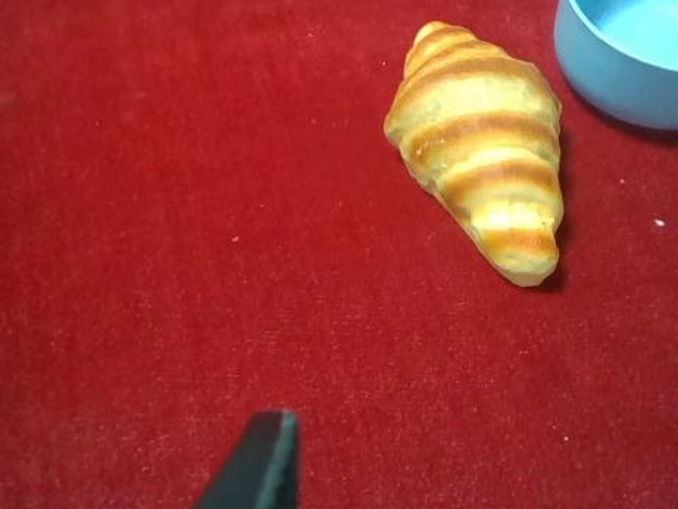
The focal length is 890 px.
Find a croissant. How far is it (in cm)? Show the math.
Pixel: (474, 115)
Edge pixels: (435, 196), (552, 91)
Span in the image = √((552 - 435)² + (196 - 91)²) = 157 px
Real span ≈ 7.0 cm
Depth = focal length · real span / span in the image = 890 · 7.0 / 157 = 39.7 cm
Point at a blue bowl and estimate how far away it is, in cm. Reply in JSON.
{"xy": [677, 15], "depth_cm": 46.1}
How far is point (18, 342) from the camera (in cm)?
36.2
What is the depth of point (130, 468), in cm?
33.4
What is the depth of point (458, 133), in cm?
38.2
